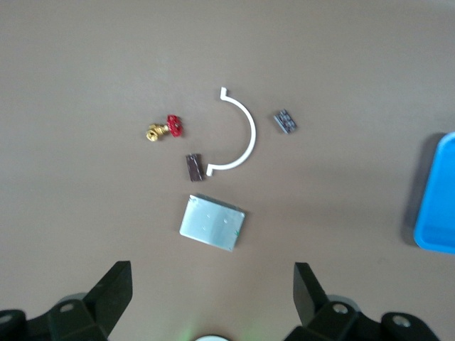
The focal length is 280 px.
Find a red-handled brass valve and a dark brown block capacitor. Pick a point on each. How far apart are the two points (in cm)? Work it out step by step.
Red-handled brass valve: pixel (174, 127), depth ≈ 60.1 cm
Dark brown block capacitor: pixel (193, 159), depth ≈ 62.9 cm
Gap across the image ≈ 7.8 cm
Depth gap = 62.9 - 60.1 = 2.8 cm
Total distance = sqrt(gap across the image^2 + depth gap^2) = sqrt(7.8^2 + 2.8^2) = 8.3 cm
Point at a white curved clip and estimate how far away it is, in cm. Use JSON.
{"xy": [210, 167], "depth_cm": 63.0}
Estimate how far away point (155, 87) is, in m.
0.630
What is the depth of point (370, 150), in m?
0.615
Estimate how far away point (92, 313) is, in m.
0.112
